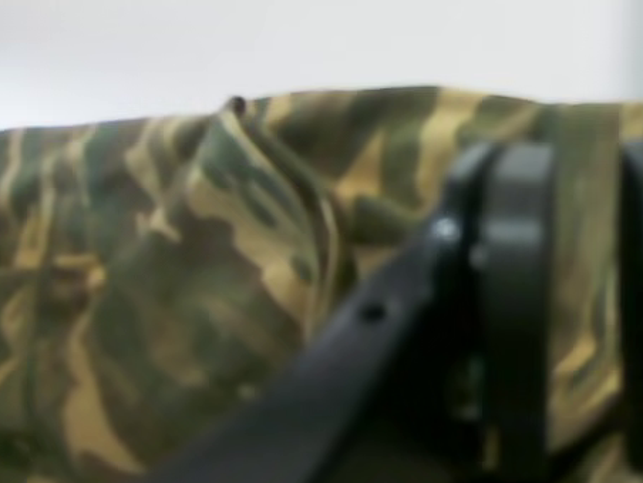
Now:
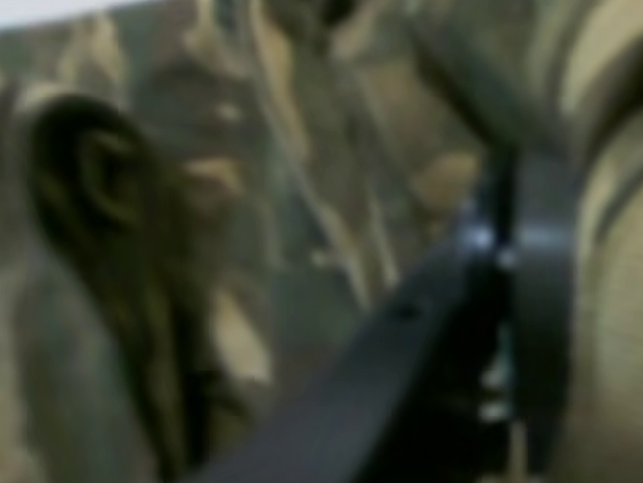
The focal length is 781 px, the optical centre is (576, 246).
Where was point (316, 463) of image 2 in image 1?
on the gripper
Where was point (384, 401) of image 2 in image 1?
on the gripper
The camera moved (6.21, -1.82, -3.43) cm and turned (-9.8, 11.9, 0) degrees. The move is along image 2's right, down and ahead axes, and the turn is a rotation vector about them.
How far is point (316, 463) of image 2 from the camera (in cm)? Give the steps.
In image 1: it moves with the camera, so can't triangulate
Estimated depth ≈ 6.4 cm
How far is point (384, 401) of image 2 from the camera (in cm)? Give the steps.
In image 1: it moves with the camera, so can't triangulate
Estimated depth ≈ 7.2 cm
